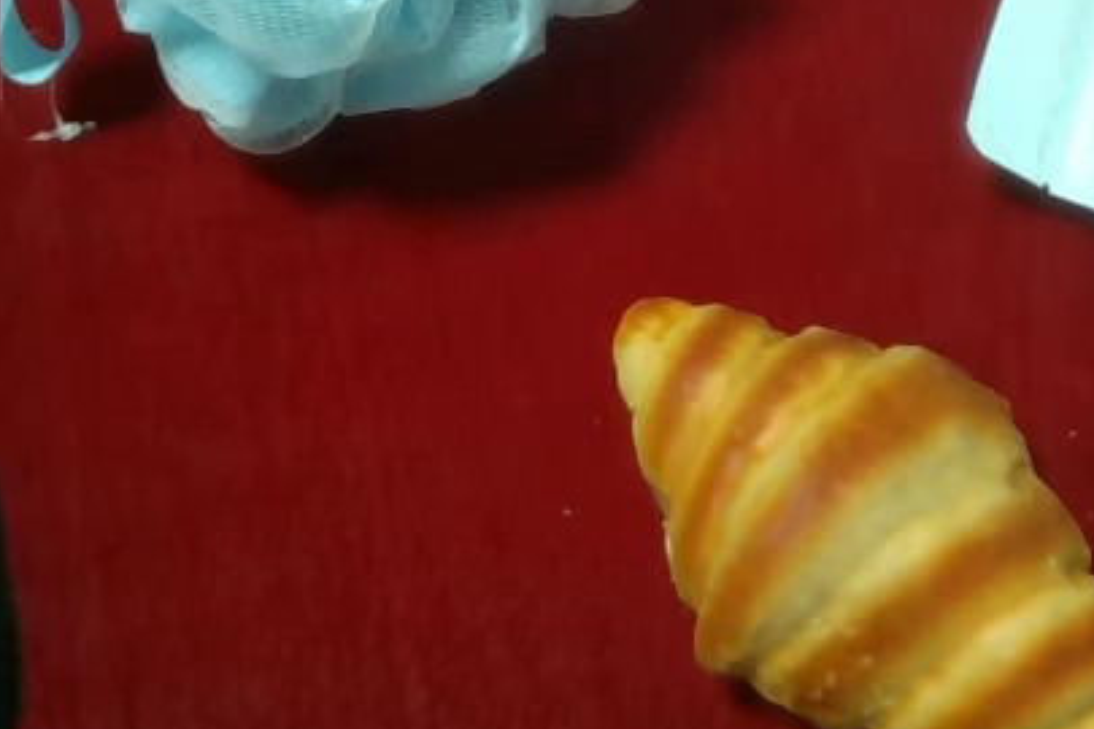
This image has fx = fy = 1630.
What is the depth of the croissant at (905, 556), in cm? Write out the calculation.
Real size ≈ 7.7 cm
Endpoints: (715, 670), (1037, 478)
Apparent size = √((1037 - 715)² + (670 - 478)²) = 375 px
Distance from the camera = focal length × real size / apparent size = 1630 × 7.7 / 375 = 33.5 cm
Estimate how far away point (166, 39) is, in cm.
38.0
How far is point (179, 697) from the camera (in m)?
0.350
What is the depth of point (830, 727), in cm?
33.5
